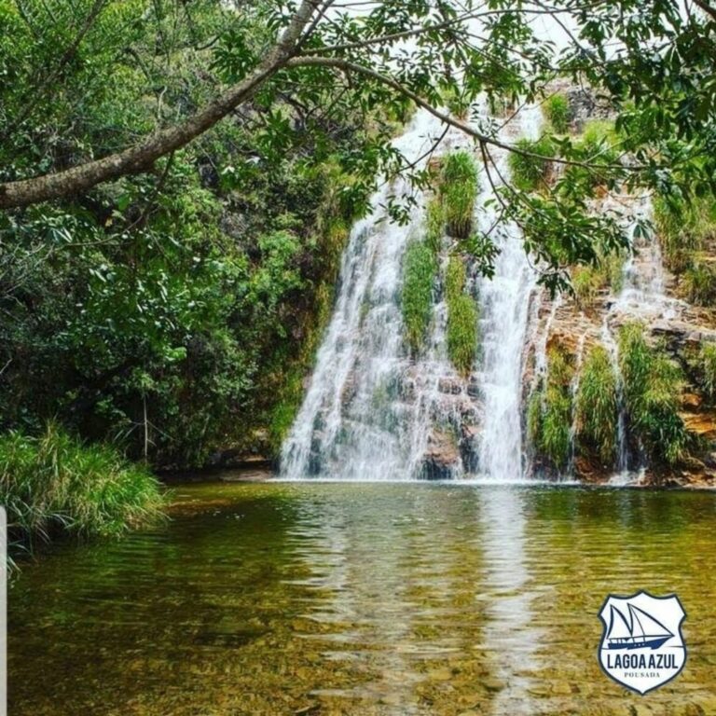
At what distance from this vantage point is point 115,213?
20.3ft

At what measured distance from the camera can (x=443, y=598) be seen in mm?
5027

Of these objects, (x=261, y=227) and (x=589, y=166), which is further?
(x=261, y=227)

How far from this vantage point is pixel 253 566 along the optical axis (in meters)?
6.20

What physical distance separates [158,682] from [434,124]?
2188 centimetres

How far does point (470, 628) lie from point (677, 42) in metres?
3.24

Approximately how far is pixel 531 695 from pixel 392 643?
3.12 feet

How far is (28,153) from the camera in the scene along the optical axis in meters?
8.45

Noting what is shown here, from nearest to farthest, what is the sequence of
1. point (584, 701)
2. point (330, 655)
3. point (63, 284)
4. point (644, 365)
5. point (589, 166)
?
point (584, 701), point (330, 655), point (589, 166), point (63, 284), point (644, 365)

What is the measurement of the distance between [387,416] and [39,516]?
10.0 metres

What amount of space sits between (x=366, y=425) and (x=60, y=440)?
29.6 feet

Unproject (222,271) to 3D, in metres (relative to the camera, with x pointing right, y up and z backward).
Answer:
(-1.24, 0.79, -6.83)

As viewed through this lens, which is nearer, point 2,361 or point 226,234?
point 2,361

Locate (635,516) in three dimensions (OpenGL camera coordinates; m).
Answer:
(3.34, -1.91, -9.01)

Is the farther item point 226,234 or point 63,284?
point 226,234

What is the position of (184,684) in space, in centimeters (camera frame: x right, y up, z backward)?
(-82, -153, -351)

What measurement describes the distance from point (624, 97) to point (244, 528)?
19.1 feet

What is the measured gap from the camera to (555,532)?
764 centimetres

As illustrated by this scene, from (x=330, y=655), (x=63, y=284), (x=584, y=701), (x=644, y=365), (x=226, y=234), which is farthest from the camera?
(x=226, y=234)

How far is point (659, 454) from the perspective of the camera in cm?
1414

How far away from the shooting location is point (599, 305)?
16.4 metres

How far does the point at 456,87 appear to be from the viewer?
6.31m

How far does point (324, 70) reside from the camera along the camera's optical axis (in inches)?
248
